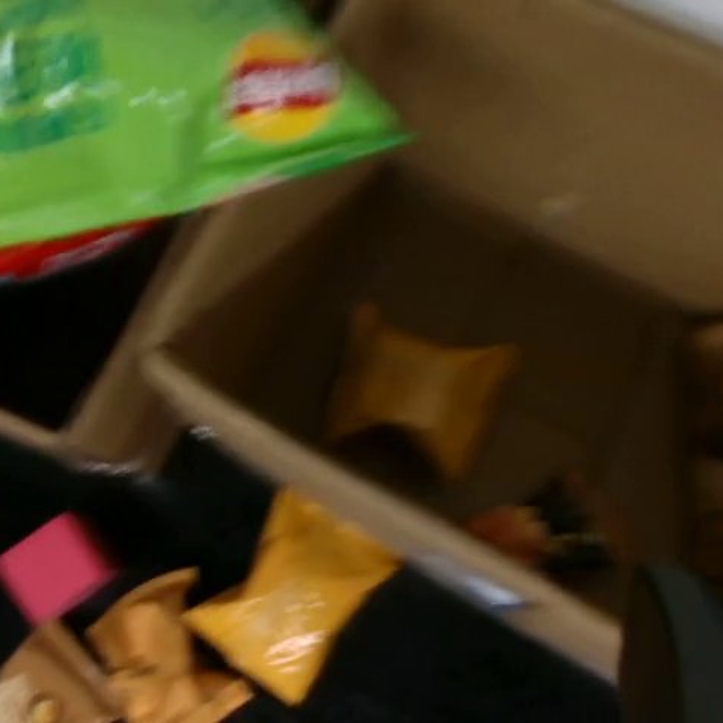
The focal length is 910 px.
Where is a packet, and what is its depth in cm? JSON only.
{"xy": [276, 625], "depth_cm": 44.2}
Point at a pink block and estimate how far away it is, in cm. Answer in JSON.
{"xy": [51, 571], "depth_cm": 43.7}
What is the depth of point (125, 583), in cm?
46.4
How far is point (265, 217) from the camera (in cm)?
38.3
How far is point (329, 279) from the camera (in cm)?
49.2
